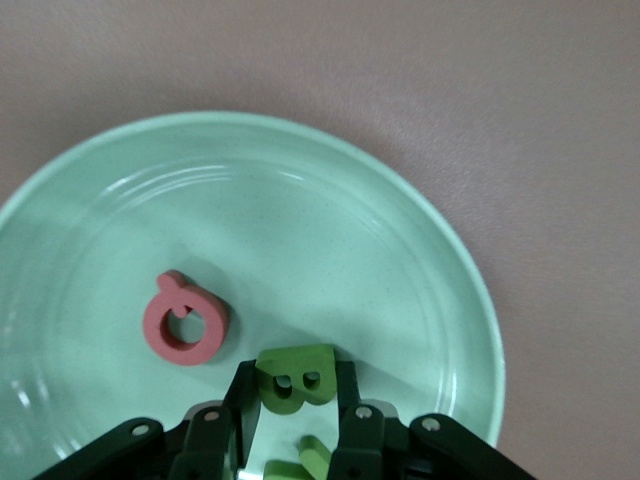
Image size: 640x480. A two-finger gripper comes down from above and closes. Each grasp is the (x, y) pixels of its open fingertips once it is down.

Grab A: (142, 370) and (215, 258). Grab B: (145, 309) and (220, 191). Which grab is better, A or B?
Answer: A

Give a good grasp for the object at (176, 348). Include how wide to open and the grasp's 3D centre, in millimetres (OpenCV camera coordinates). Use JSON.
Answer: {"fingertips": [[149, 372], [228, 267]], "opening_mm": 56, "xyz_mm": [-54, 32, 154]}

